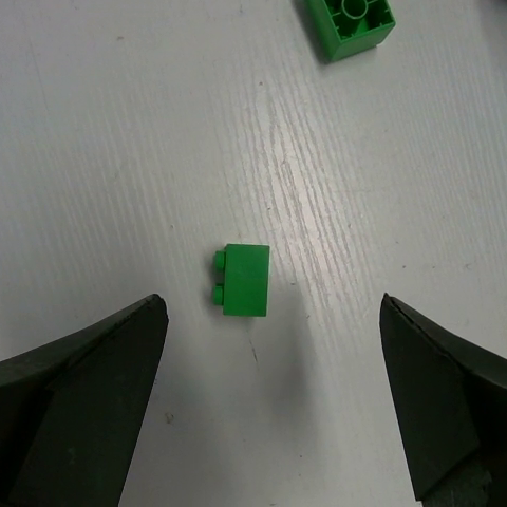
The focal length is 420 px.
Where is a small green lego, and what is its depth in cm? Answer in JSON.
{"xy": [241, 295], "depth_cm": 18.3}
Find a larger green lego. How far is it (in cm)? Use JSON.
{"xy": [351, 26], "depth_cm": 20.4}
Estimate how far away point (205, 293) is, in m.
0.21
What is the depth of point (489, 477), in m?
0.07
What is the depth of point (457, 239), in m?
0.23
